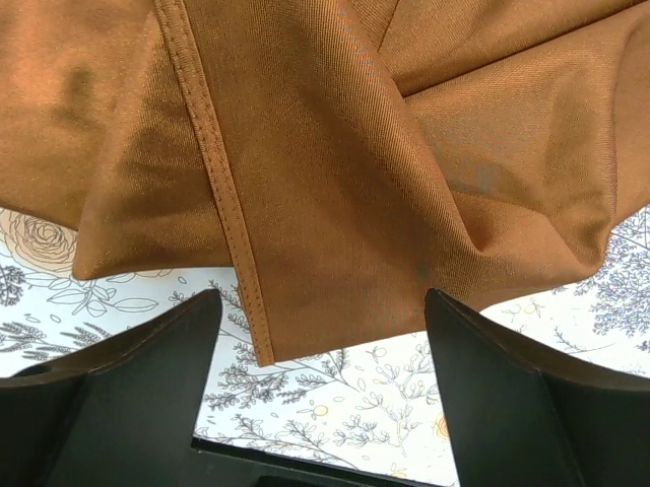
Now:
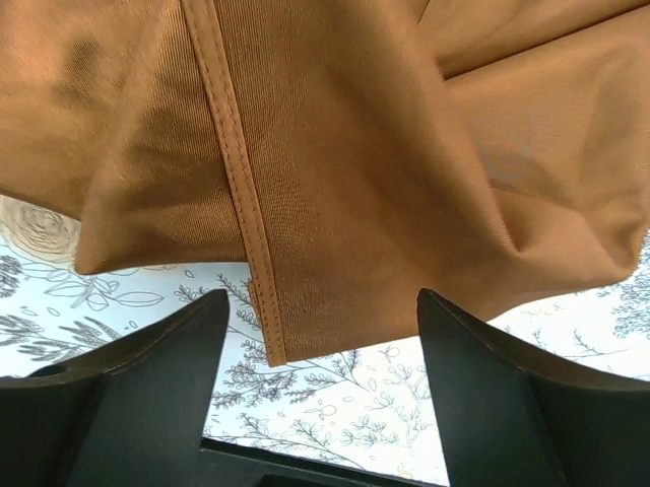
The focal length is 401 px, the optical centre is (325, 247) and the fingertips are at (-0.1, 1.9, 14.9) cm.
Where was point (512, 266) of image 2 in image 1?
[477, 265]
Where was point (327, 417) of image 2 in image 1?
[319, 417]
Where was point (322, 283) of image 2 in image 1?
[305, 285]
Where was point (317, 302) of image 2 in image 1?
[301, 303]
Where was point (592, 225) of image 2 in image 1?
[558, 226]
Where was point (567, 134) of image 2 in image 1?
[529, 140]
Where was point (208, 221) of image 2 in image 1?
[195, 229]
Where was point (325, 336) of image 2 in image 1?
[310, 336]
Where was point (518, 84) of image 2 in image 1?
[479, 96]
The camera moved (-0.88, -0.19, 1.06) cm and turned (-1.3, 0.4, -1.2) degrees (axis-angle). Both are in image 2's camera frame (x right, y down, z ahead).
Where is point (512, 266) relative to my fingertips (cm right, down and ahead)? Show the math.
In image 1: (477, 265)
Lens distortion: small
Without the rotation = (477, 265) rotated by (1.3, -0.4, 1.2) degrees = (473, 259)
Disparity in x = 473 - 512 = -39 px
Pixels from centre = 473 - 325 = 148 px
Depth = (focal length * move right - pixels from centre * move ahead) / disparity = (401 * (-0.88) - 148 * 1.06) / (-39) = (-352.88 - 156.88) / (-39) = -509.76 / (-39) = 13.1 cm
Right of the camera = (x - centre x) * depth / focal length = (512 - 325) * 13.1 / 401 = 6.1 cm
Down from the camera = (y - centre y) * depth / focal length = (266 - 247) * 13.1 / 401 = 0.6 cm
Offset = (right, down, depth) - fingertips = (6.1, 0.6, 13.1) - (-0.1, 1.9, 14.9) = (6.2, -1.3, -1.8) cm
Between the fingers? no
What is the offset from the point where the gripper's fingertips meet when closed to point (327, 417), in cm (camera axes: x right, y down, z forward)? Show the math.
In image 1: (319, 417)
Lens distortion: small
Without the rotation = (319, 417) rotated by (1.3, -0.4, 1.2) degrees = (313, 406)
Disparity in x = 313 - 327 = -14 px
Pixels from centre = 313 - 325 = -12 px
Depth = (focal length * move right - pixels from centre * move ahead) / disparity = (401 * (-0.88) - (-12) * 1.06) / (-14) = (-352.88 - (-12.72)) / (-14) = -340.16 / (-14) = 24.3 cm
Right of the camera = (x - centre x) * depth / focal length = (327 - 325) * 24.3 / 401 = 0.1 cm
Down from the camera = (y - centre y) * depth / focal length = (417 - 247) * 24.3 / 401 = 10.3 cm
Offset = (right, down, depth) - fingertips = (0.1, 10.3, 24.3) - (-0.1, 1.9, 14.9) = (0.2, 8.4, 9.4) cm
Between the fingers? no
